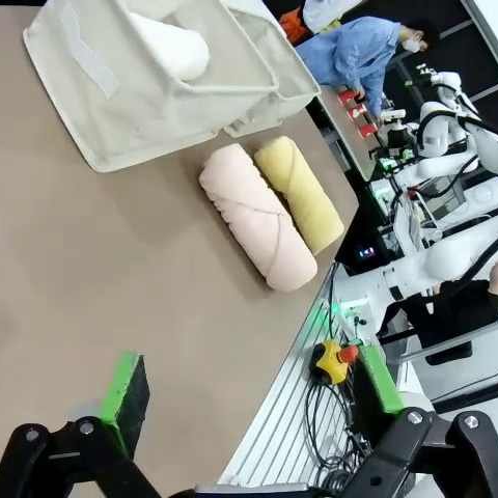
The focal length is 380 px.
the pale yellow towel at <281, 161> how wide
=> ~63 mm.
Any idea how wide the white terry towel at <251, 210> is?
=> ~77 mm.
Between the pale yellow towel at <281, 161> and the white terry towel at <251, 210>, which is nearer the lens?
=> The white terry towel.
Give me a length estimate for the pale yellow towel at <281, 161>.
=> ~203 mm.
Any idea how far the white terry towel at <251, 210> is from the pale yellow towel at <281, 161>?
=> ~191 mm.
